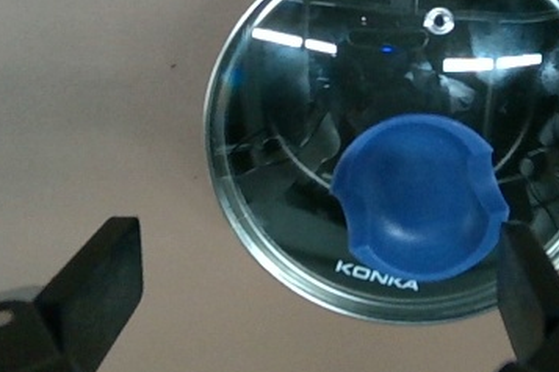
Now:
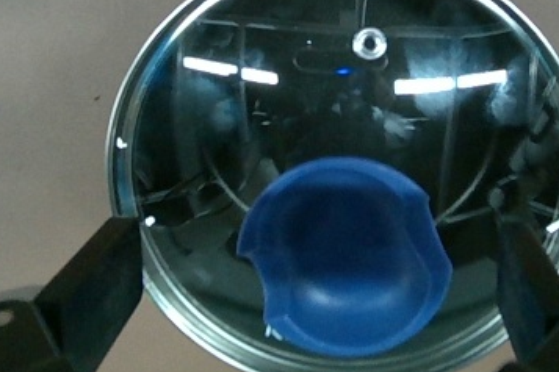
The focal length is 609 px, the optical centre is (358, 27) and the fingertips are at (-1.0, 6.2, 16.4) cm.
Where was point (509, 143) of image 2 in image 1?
[542, 117]
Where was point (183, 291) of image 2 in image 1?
[263, 232]
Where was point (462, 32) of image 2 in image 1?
[518, 16]
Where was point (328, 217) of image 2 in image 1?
[405, 165]
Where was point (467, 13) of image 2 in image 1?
out of view
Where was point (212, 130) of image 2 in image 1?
[299, 92]
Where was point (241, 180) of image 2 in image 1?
[304, 136]
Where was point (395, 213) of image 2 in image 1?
[463, 162]
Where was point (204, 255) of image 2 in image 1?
[262, 204]
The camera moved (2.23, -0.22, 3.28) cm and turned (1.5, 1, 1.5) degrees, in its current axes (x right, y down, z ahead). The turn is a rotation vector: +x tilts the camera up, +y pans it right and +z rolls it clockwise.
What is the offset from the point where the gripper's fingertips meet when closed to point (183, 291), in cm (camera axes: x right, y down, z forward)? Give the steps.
In image 1: (263, 232)
Lens distortion: small
Without the rotation = (263, 232) rotated by (-1.5, -1, -1.5) degrees = (257, 253)
Parallax in x = 257 - 183 = 74 px
Pixels from centre = 257 - 358 = -101 px
Depth = (focal length * move right - pixels from centre * move ahead) / parallax = (609 * 2.23 - (-101) * 3.28) / 74 = (1358.07 - (-331.28)) / 74 = 1689.35 / 74 = 22.8 cm
Right of the camera = (x - centre x) * depth / focal length = (183 - 358) * 22.8 / 609 = -6.6 cm
Down from the camera = (y - centre y) * depth / focal length = (291 - 27) * 22.8 / 609 = 9.9 cm
Offset = (right, down, depth) - fingertips = (-6.6, 9.9, 22.8) - (-1.0, 6.2, 16.4) = (-5.6, 3.7, 6.4) cm
Between the fingers? no
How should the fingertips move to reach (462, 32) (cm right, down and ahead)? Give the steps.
In image 1: (518, 16)
Lens distortion: small
Without the rotation = (518, 16) rotated by (-1.5, -1, -1.5) degrees = (507, 28)
Parallax in x = 507 - 462 = 45 px
Pixels from centre = 507 - 358 = 149 px
Depth = (focal length * move right - pixels from centre * move ahead) / parallax = (609 * 2.23 - 149 * 3.28) / 45 = (1358.07 - 488.72) / 45 = 869.35 / 45 = 19.3 cm
Right of the camera = (x - centre x) * depth / focal length = (462 - 358) * 19.3 / 609 = 3.3 cm
Down from the camera = (y - centre y) * depth / focal length = (32 - 27) * 19.3 / 609 = 0.2 cm
Offset = (right, down, depth) - fingertips = (3.3, 0.2, 19.3) - (-1.0, 6.2, 16.4) = (4.3, -6.0, 2.9) cm
Between the fingers? no
